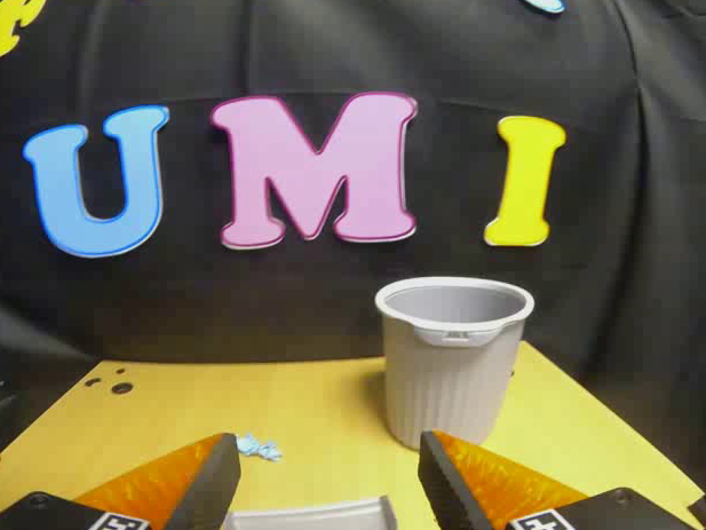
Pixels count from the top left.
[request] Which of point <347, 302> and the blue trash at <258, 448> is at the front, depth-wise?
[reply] It looks like the blue trash at <258, 448> is nearer.
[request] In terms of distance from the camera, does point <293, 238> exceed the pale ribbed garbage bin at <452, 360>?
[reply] Yes.
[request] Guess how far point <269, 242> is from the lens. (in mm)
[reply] The depth is 716 millimeters.
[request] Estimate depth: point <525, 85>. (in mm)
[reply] 681 millimeters, roughly.
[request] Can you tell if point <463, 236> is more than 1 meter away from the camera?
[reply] No.
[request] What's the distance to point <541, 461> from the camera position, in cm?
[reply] Roughly 42.7 centimeters from the viewpoint.
